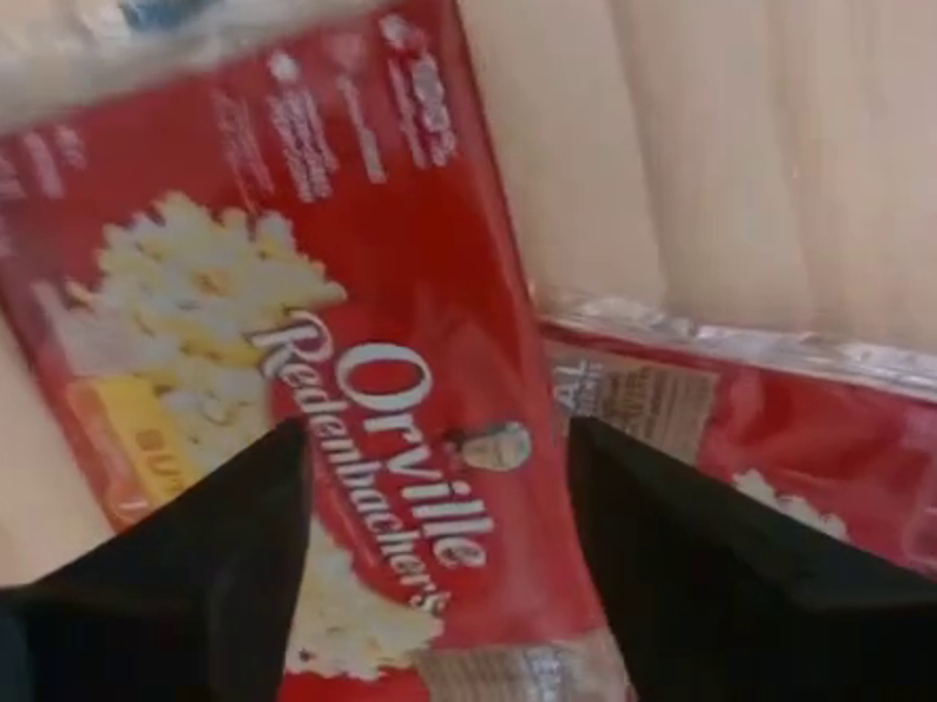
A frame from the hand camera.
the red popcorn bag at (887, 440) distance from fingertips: 10.5 cm
